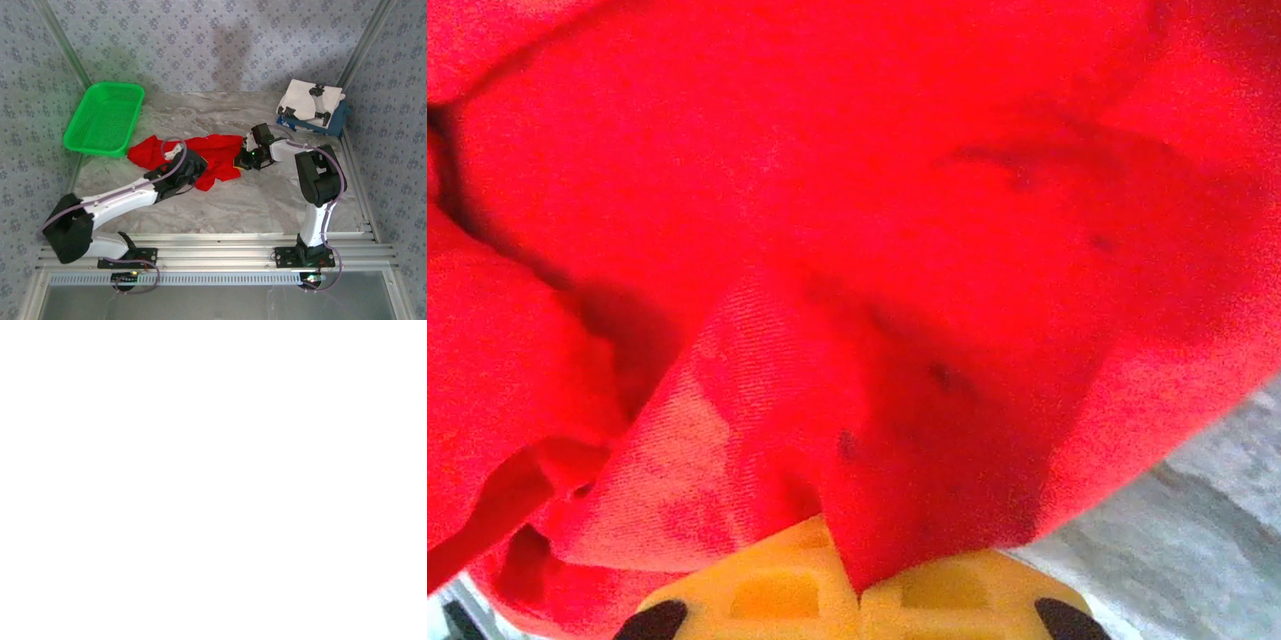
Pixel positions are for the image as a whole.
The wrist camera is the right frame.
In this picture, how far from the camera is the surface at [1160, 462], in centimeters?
7.6 cm

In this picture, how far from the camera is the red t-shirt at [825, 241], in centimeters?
10.3 cm

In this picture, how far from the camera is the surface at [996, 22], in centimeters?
7.7 cm

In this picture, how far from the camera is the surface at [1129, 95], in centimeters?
7.1 cm

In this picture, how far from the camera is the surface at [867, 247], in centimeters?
9.8 cm

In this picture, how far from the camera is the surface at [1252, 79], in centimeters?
6.1 cm

